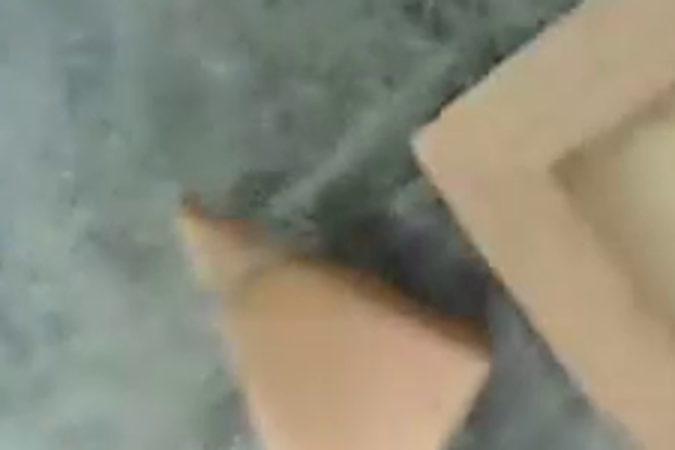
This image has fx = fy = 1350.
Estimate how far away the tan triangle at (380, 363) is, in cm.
14.1
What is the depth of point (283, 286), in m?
0.14
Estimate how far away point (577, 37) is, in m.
0.13
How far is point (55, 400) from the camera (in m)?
0.15
